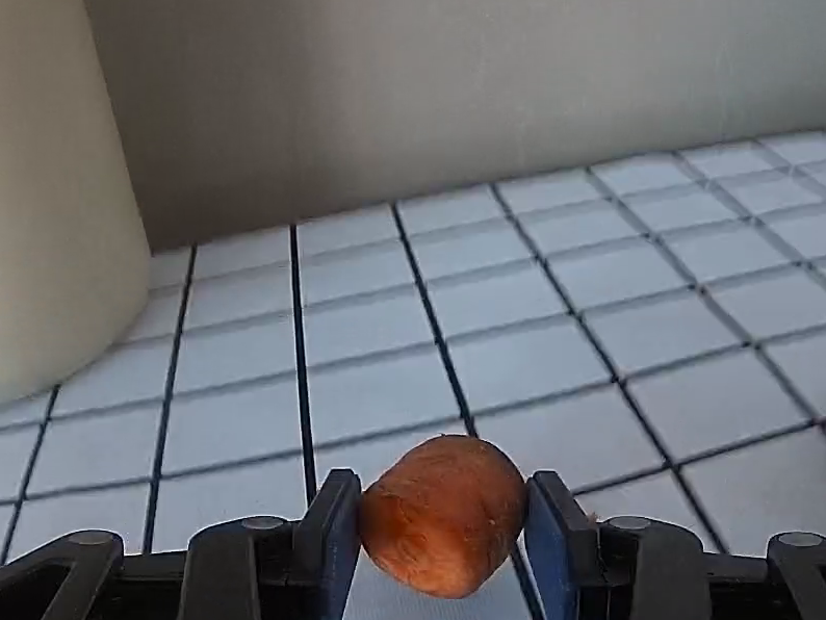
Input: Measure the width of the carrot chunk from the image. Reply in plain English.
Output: Just about 0.032 m.
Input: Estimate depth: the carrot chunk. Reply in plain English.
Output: Roughly 0.131 m from the viewpoint.
